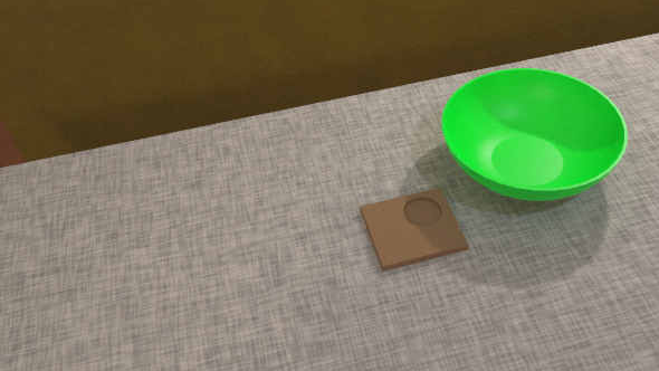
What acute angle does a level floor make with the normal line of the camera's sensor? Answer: 47 degrees.
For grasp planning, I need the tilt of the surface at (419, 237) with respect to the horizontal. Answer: 0 degrees.
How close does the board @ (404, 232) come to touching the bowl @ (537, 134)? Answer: 1.3 in.
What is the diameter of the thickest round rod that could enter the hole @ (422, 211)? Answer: 1.6 in.
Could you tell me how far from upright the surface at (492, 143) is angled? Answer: 81 degrees.
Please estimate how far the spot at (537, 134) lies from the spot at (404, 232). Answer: 8.3 in.
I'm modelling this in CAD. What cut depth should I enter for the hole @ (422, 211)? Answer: 0.2 in.
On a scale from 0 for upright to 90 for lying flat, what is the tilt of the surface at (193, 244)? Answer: 90 degrees.
